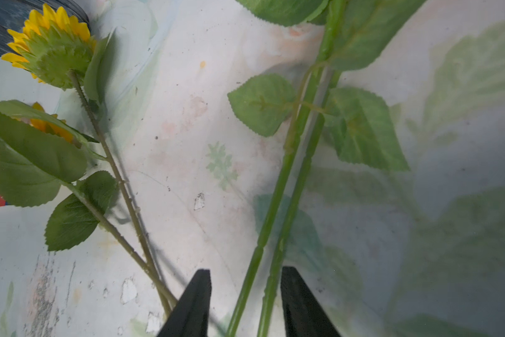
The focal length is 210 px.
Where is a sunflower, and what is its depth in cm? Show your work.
Position in the image: (54, 44)
Edge pixels: (32, 75), (67, 15)
Size in the image = sqrt((67 - 32)^2 + (75 - 15)^2) = 69 px
True size: about 6.9 cm
Distance = focal length * true size / size in the image = 210 * 6.9 / 69 = 21.0 cm
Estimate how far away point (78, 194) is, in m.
0.189
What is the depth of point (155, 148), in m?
0.188
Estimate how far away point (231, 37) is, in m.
0.167
